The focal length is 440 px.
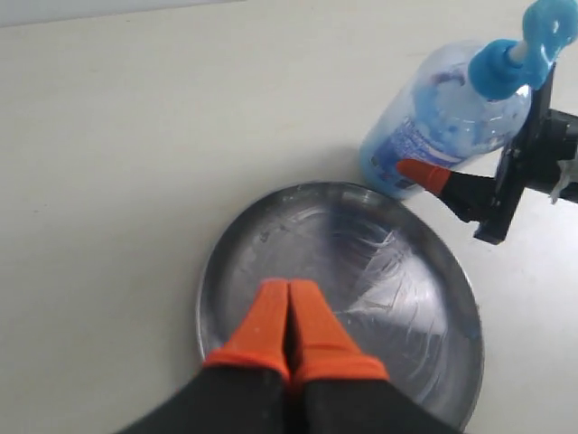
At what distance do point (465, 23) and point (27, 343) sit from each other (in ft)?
2.176

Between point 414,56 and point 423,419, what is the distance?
59.4 centimetres

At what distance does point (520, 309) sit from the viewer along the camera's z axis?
44.0 cm

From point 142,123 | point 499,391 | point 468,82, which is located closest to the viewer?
point 468,82

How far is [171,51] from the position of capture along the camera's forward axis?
510mm

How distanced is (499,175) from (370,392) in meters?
0.322

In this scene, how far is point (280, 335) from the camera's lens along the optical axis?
0.291ft

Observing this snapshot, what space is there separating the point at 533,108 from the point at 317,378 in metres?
0.339

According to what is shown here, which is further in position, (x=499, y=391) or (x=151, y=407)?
(x=499, y=391)

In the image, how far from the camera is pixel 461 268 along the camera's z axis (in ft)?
1.415

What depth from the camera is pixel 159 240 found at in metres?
0.398

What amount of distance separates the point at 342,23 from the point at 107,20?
29.3cm

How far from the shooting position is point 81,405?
1.069 feet

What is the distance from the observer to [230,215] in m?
0.424

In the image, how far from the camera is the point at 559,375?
16.31 inches

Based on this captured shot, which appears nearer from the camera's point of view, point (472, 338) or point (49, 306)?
point (49, 306)

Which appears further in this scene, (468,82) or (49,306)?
(49,306)

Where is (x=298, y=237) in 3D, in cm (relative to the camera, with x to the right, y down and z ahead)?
(1.1, 3.9, 42.4)

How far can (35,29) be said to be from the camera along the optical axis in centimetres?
48.4

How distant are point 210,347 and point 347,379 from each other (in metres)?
0.302

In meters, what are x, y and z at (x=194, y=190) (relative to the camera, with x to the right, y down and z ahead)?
(-0.090, -0.006, 0.430)

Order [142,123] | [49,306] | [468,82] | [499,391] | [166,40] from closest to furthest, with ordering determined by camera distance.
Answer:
1. [468,82]
2. [49,306]
3. [499,391]
4. [142,123]
5. [166,40]

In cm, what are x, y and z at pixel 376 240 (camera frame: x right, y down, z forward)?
(8.8, 4.4, 44.0)
